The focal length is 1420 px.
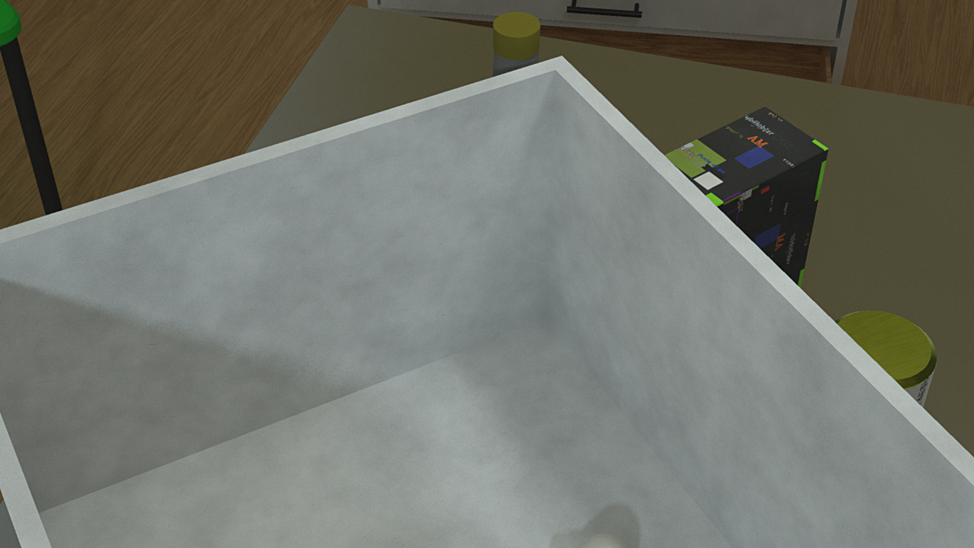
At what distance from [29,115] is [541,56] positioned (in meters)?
1.135

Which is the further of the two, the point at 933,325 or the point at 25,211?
the point at 25,211

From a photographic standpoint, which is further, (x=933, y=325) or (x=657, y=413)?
(x=933, y=325)

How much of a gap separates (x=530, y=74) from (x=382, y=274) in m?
0.162

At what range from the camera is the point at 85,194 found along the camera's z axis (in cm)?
248.6

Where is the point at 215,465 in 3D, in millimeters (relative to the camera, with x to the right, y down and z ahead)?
(-178, 126, 933)

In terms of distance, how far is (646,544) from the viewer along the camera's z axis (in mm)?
886

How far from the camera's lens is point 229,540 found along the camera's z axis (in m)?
0.888

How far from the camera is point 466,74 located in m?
1.269

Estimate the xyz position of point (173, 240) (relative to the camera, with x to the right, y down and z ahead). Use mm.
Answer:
(-182, -19, 823)

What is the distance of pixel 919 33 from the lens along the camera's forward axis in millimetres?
2859

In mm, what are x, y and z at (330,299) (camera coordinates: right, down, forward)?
(-101, 16, 915)

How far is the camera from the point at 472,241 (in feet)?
3.105

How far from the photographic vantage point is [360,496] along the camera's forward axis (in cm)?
91.4

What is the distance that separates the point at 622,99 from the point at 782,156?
33.4cm

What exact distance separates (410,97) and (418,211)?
1.173 feet

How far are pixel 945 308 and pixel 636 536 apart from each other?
321 mm

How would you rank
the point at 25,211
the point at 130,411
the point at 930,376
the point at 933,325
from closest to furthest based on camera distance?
the point at 930,376 < the point at 130,411 < the point at 933,325 < the point at 25,211

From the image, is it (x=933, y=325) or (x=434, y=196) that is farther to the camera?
(x=933, y=325)

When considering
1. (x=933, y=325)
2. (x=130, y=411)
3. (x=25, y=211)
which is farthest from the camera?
(x=25, y=211)

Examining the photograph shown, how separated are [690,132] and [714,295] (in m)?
0.429

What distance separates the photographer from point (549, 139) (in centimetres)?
92.3

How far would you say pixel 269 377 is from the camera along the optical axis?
3.055ft
